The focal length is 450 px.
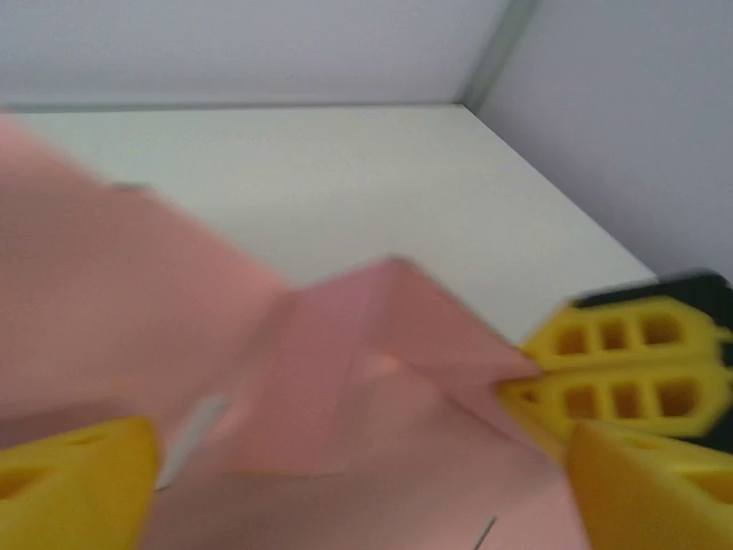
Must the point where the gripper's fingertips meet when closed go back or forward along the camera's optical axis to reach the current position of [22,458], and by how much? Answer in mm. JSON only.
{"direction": "back", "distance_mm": 21}

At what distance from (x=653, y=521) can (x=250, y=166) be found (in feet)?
1.43

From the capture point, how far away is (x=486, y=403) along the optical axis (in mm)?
161

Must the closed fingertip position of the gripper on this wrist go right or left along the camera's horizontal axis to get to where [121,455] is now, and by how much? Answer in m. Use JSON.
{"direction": "left", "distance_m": 0.046}

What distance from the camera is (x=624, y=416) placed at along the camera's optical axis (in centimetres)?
12.8

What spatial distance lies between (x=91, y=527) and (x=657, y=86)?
2.331 ft

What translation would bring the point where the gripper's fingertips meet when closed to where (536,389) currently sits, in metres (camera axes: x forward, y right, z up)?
(0.053, 0.055, -0.003)

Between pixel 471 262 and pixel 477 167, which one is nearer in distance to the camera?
pixel 471 262

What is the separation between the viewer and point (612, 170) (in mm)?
635

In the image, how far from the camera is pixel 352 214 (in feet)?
1.47

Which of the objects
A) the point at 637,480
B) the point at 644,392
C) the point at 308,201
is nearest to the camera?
the point at 637,480

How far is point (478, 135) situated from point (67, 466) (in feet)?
2.29

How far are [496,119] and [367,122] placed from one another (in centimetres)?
30.0

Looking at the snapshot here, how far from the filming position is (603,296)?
14.7 cm

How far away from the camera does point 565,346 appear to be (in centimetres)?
15.0

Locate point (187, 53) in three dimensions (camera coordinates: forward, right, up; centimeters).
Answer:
(47.0, -18.5, 23.4)

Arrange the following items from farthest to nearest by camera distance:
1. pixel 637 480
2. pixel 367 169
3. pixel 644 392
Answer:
pixel 367 169 > pixel 644 392 > pixel 637 480

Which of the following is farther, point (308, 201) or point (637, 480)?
point (308, 201)

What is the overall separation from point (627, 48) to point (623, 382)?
63.0 centimetres

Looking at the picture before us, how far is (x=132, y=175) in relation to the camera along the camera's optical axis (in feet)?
1.26

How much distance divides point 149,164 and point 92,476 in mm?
383

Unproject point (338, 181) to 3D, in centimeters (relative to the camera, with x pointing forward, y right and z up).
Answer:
(48.0, -2.6, 10.0)

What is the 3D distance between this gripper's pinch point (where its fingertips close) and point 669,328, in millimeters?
99

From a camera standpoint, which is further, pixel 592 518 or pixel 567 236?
pixel 567 236

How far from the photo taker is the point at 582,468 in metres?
0.09

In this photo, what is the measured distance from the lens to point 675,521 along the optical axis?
64mm

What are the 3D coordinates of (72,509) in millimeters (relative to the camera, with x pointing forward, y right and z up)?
(68, -44, -36)
